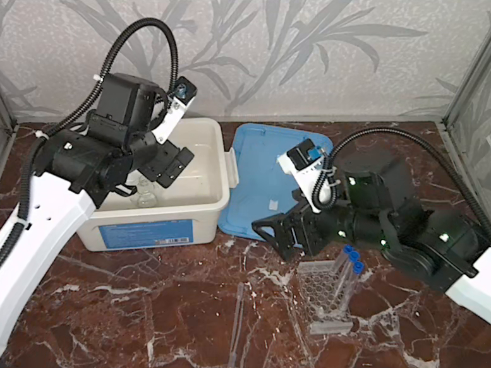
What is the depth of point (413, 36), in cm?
109.9
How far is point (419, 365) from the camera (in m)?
0.844
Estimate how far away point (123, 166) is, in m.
0.534
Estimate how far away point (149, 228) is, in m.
0.921
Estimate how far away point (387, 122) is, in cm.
123.7
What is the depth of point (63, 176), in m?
0.486
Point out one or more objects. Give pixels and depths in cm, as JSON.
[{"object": "clear plastic test tube rack", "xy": [329, 307], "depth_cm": 89.4}]
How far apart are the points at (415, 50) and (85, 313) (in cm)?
95.5
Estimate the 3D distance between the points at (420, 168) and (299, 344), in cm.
55.5
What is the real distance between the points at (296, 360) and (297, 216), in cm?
38.2
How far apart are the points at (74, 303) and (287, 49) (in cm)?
74.3
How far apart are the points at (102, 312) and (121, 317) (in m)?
0.040
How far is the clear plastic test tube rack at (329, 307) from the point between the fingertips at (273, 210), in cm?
30.4
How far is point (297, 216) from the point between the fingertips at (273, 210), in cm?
10.7
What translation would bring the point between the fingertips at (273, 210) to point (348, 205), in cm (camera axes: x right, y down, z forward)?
8.1, -1.9, -11.5
